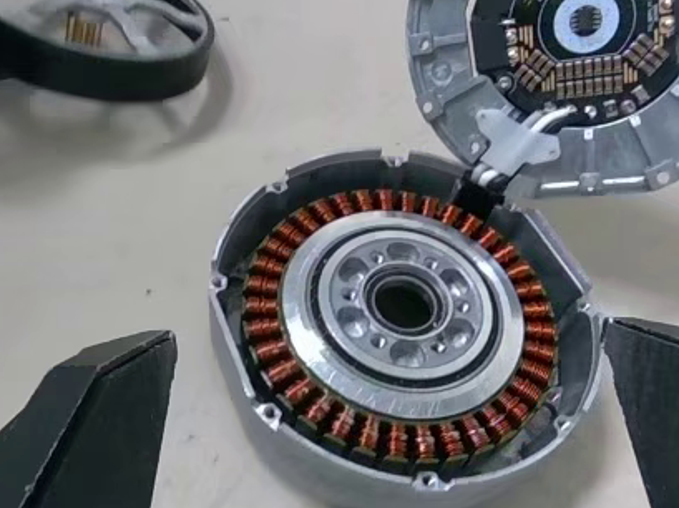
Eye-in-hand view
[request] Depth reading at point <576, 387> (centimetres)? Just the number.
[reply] 14.8
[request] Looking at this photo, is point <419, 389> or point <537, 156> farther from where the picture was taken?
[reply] point <537, 156>
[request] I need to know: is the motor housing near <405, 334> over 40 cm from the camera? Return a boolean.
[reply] false
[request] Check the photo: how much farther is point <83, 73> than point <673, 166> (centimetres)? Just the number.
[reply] 2.6
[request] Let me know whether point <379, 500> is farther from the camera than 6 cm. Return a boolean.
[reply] true
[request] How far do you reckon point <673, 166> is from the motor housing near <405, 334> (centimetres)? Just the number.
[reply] 7.7
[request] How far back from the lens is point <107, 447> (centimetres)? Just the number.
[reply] 7.4
